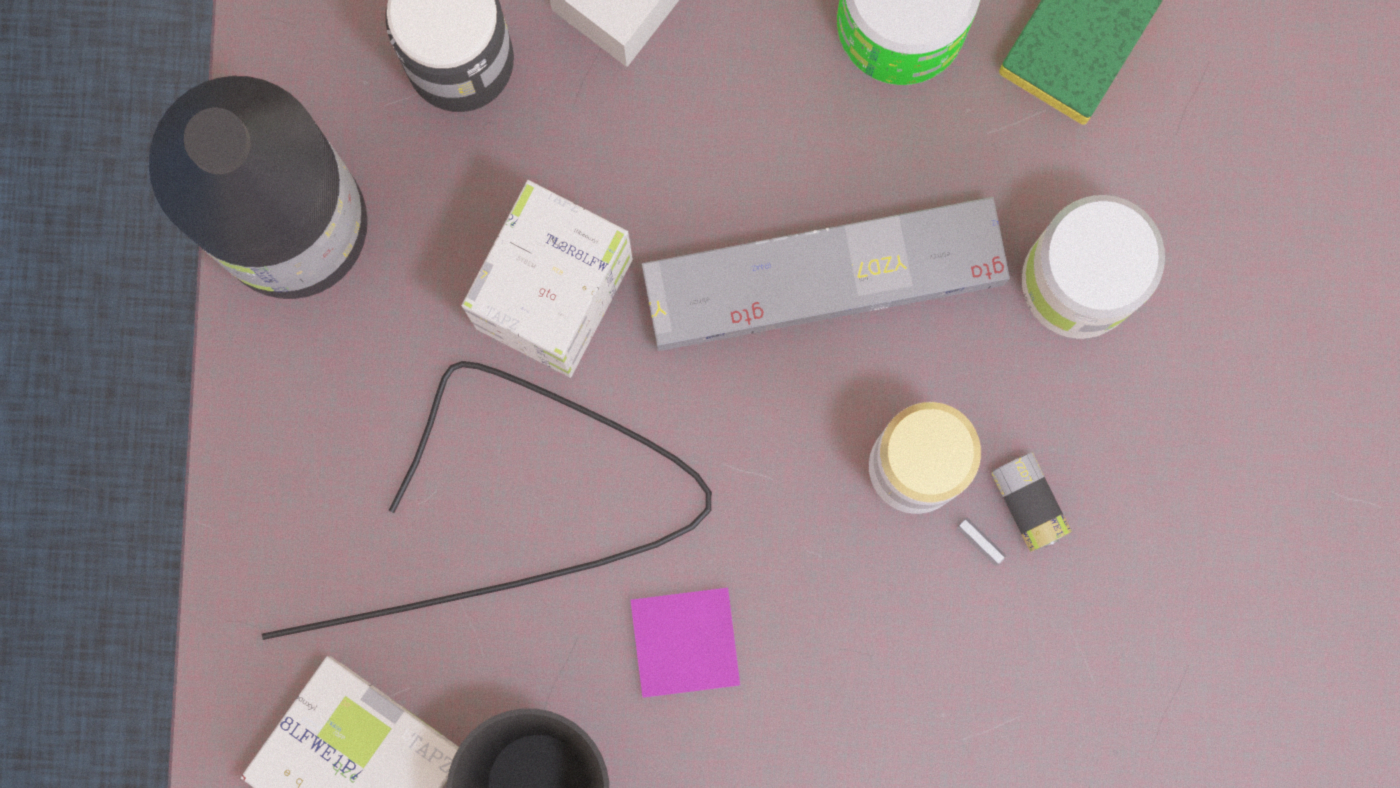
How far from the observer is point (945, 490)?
185.9 centimetres

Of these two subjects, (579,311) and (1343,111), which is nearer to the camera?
(579,311)

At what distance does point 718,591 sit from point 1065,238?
28.6 centimetres

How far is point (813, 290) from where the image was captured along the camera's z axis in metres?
1.97

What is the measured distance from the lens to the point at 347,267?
1.99m

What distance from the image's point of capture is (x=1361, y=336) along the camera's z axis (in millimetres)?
2000

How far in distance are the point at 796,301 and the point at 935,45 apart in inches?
6.54

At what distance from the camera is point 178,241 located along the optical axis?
104.50 inches

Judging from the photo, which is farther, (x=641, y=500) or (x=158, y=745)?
(x=158, y=745)

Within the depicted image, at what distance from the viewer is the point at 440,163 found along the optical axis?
200.8 cm

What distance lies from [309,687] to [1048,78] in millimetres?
533

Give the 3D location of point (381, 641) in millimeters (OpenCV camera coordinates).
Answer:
(-179, 139, 1987)

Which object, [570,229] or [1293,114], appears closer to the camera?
[570,229]

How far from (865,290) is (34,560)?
35.78 inches

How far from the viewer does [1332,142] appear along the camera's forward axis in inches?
79.10

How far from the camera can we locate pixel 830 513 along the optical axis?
1.99 m

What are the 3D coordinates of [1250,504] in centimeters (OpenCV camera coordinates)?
(31.0, 6.2, 199.3)

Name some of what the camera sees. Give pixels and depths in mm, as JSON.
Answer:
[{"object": "battery", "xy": [1031, 502], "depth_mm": 1967}, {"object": "tile", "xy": [685, 642], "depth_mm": 1982}]
